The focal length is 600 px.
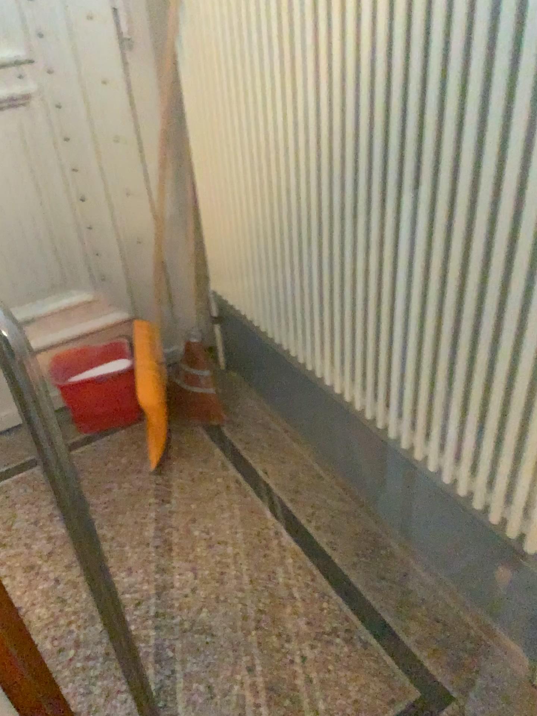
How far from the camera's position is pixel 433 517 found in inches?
37.8

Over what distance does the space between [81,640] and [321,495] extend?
821mm

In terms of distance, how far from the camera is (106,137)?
6.79 feet

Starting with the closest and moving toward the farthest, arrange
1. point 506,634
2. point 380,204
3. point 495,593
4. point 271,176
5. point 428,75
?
point 380,204 → point 428,75 → point 495,593 → point 506,634 → point 271,176

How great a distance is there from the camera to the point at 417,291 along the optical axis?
967mm

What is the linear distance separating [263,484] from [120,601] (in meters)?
0.58

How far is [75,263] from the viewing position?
2.24 m

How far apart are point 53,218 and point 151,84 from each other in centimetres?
58

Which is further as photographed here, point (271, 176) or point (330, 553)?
point (330, 553)

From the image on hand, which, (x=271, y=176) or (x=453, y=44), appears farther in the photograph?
(x=271, y=176)

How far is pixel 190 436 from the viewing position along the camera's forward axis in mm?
2254

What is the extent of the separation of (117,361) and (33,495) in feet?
1.85

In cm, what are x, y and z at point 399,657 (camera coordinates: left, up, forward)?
(-33, -76, 147)

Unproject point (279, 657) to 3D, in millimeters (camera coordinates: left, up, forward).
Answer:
(-31, -772, 1502)

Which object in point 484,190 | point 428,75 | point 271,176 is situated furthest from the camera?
point 271,176

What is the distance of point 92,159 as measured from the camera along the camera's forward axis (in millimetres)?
2082

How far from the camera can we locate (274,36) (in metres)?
1.31

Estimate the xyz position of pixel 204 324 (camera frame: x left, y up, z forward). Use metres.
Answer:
(0.27, 0.11, 2.52)

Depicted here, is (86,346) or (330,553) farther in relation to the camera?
(86,346)

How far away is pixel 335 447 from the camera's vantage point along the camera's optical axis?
77.1 inches

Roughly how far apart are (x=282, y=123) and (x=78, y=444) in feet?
4.88

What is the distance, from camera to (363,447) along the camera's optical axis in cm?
173

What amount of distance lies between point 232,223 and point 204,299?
62cm
